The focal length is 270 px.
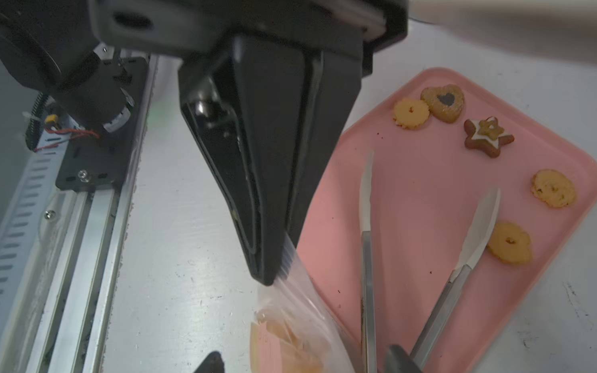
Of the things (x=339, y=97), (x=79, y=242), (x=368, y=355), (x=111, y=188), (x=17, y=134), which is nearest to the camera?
(x=339, y=97)

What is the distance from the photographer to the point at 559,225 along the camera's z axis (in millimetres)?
278

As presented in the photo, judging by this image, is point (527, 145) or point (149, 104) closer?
point (527, 145)

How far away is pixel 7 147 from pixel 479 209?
54.9 cm

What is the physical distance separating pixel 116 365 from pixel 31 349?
80 millimetres

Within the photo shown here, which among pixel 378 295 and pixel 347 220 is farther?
pixel 347 220

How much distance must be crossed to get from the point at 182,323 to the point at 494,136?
37.4 centimetres

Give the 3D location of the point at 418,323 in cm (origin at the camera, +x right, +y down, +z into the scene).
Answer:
(10.1, 10.9, 22.4)

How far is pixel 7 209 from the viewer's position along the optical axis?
276 millimetres

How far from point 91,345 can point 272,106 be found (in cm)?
26.2

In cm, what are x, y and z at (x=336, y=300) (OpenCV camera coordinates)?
(3.3, 9.5, 23.4)

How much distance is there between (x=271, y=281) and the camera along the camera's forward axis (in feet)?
0.358

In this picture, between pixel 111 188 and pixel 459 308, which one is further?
pixel 111 188

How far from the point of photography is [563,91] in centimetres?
38.9

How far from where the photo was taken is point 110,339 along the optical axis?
0.708 ft

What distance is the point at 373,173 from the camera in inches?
12.03

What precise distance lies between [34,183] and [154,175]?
137 mm

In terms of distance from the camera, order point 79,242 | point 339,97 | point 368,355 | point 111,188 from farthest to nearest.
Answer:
point 111,188
point 79,242
point 368,355
point 339,97

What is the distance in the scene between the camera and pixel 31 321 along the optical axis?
0.220 meters

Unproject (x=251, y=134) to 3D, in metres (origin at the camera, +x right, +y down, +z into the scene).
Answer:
(-0.014, -0.014, 0.084)

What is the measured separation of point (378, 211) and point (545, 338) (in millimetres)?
163

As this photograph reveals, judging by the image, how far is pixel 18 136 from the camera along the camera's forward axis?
1.073 ft

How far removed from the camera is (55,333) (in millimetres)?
217
